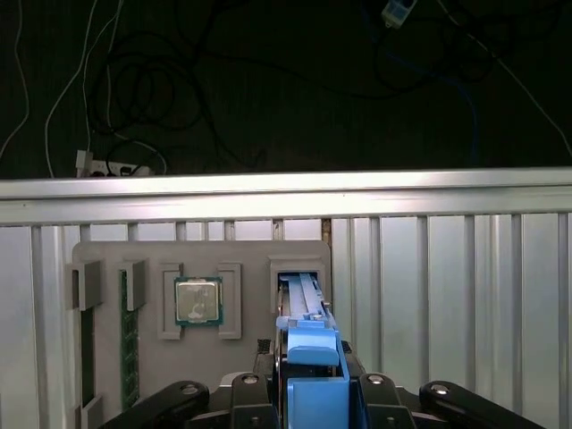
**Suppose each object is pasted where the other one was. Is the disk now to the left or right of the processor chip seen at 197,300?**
left

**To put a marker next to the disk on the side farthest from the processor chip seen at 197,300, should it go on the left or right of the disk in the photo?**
right

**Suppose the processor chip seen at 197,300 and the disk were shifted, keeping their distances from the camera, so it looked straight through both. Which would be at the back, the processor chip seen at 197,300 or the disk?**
the processor chip

